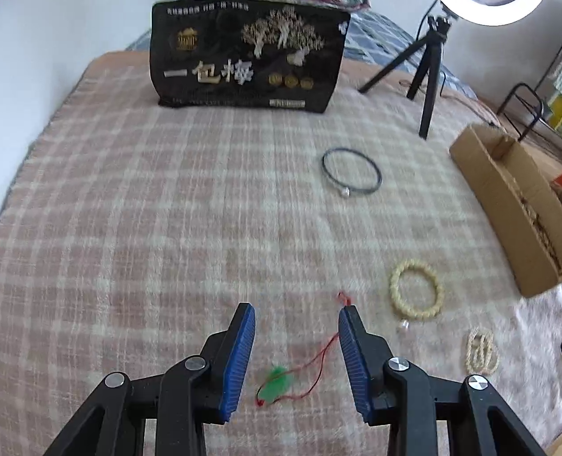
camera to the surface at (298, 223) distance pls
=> Its depth is about 0.246 metres.
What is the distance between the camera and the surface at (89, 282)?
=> About 0.186 metres.
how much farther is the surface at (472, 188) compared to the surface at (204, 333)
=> Approximately 0.135 metres.
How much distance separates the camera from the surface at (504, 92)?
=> Roughly 1.466 metres from the viewpoint.
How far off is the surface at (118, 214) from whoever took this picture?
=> About 0.223 metres from the camera.
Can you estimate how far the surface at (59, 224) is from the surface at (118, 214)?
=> I'd say 0.071 metres.
